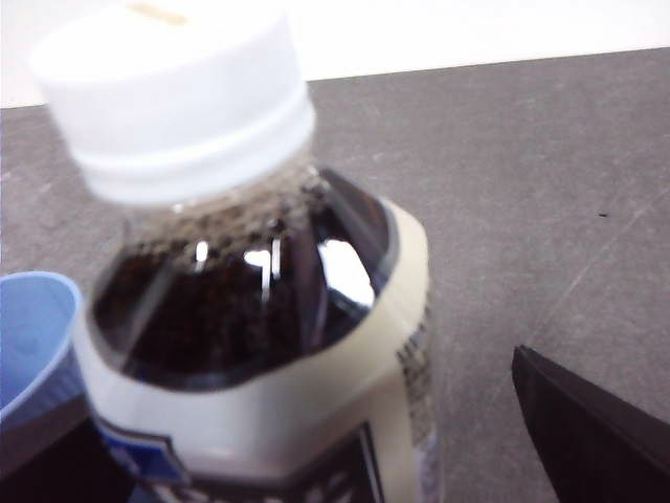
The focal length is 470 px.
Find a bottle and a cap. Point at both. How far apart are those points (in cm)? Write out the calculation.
Bottle: pixel (252, 332), depth ≈ 6.7 cm
Cap: pixel (178, 99), depth ≈ 6.9 cm
Gap in the image plane ≈ 3.5 cm
Depth gap = 6.9 - 6.7 = 0.2 cm
Distance = sqrt(gap in the image plane^2 + depth gap^2) = sqrt(3.5^2 + 0.2^2) = 3.5 cm
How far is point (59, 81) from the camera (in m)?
0.070
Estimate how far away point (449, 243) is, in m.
0.337
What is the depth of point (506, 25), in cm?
52.4
